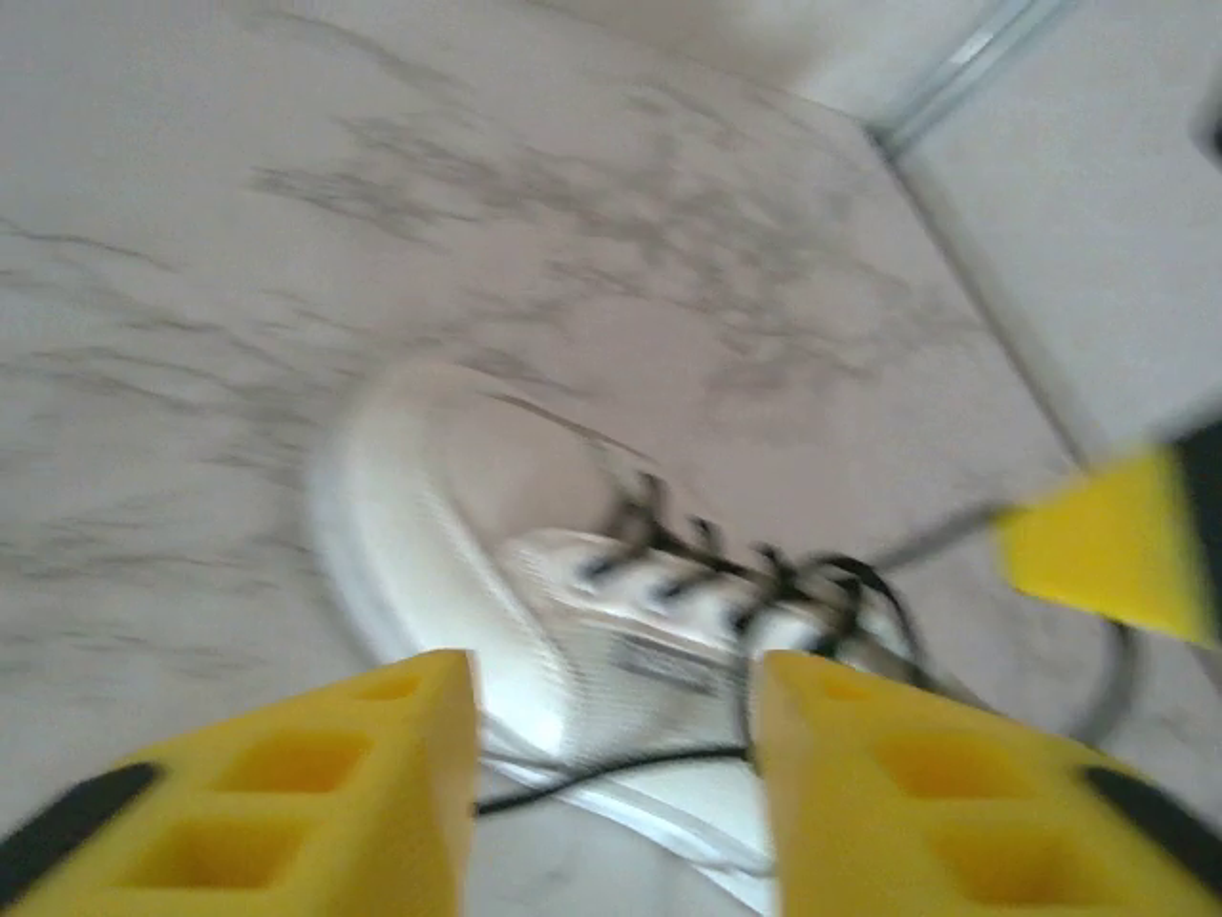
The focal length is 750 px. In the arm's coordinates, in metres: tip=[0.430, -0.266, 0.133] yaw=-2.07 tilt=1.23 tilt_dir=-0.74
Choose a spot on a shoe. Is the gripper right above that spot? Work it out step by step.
Shoe: at (485, 526)
Spot straight below the gripper: (331, 825)
Offset right in the picture: about 0.012 m
Offset up in the picture: about 0.064 m
Picture right, in the arm's axes = (cos(yaw), sin(yaw)) = (cos(-2.07), sin(-2.07)) = (-0.479, -0.878)
Picture up, in the arm's axes = (-sin(yaw), cos(yaw)) = (0.878, -0.479)
Move = offset right * picture right + offset up * picture up = 0.012 * (-0.479, -0.878) + 0.064 * (0.878, -0.479) = (0.050, -0.041) m
Goal = tip + move = (0.430, -0.266) + (0.050, -0.041) = (0.480, -0.307) m
Distance to move = sqrt(0.050^2 + (-0.041)^2) = 0.065 m
Lined up (within 0.02 m)? 0.065 >= 0.02, so no
